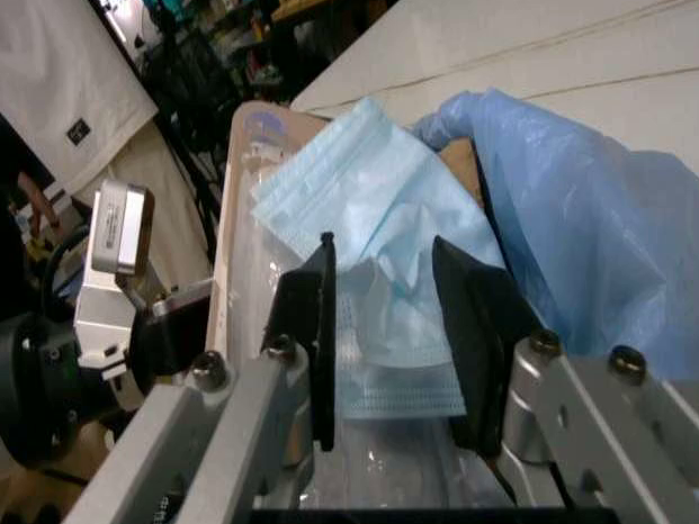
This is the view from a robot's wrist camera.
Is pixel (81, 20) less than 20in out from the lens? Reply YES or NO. NO.
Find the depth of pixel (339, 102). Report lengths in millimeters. 517
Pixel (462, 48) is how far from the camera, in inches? 16.5
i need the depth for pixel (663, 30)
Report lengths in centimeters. 26.6
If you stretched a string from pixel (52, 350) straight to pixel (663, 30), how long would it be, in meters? 0.440
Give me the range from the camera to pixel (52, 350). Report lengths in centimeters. 21.0
